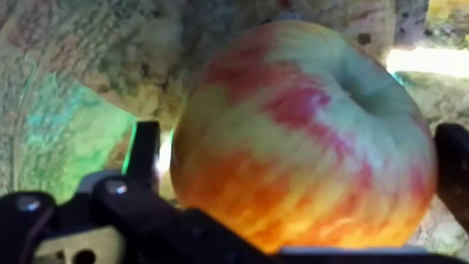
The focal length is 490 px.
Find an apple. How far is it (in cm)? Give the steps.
Pixel: (296, 154)
Opposite edges: (195, 82), (425, 212)
Span in the image = √((425 - 195)² + (212 - 82)²) = 264 px
Real span ≈ 7.4 cm
Distance from the camera = focal length · real span / span in the image = 490 · 7.4 / 264 = 13.7 cm
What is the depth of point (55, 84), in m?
0.184
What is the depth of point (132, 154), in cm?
13.4
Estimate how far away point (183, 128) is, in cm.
14.1
